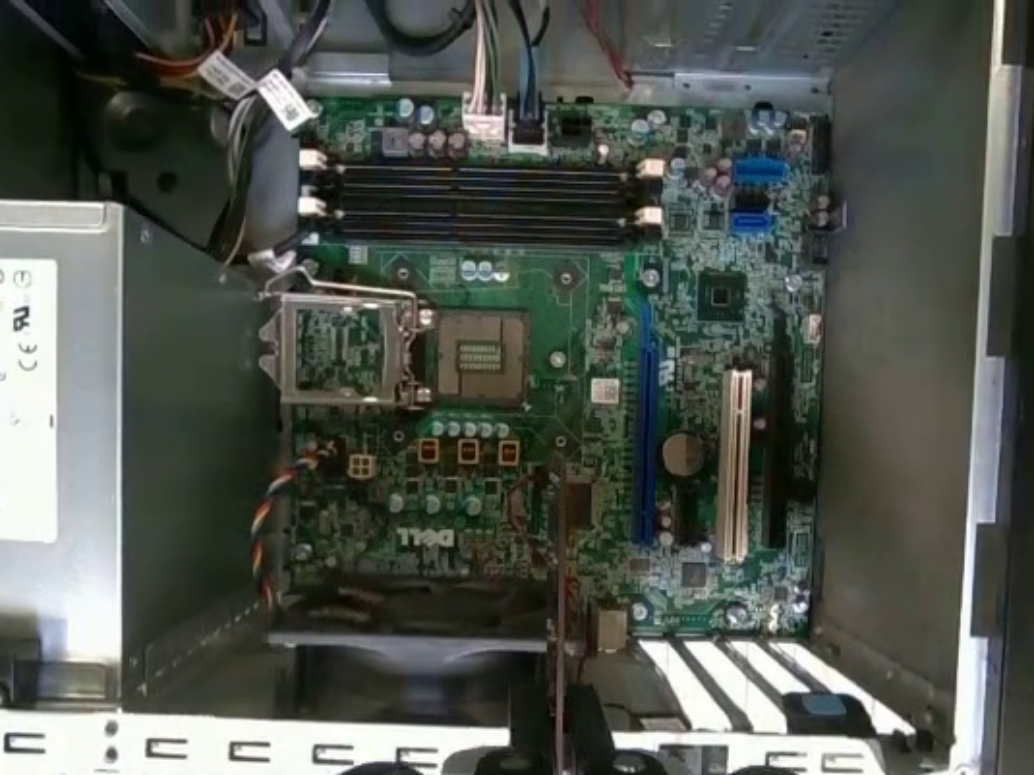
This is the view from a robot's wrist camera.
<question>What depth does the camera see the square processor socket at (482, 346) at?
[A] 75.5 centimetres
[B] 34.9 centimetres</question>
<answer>[B]</answer>
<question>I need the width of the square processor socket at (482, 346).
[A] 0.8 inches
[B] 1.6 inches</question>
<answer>[B]</answer>
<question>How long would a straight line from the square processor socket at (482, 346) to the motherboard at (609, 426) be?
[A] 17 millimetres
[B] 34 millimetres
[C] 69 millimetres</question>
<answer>[C]</answer>
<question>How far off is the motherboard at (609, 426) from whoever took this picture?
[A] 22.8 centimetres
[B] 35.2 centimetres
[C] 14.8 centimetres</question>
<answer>[B]</answer>
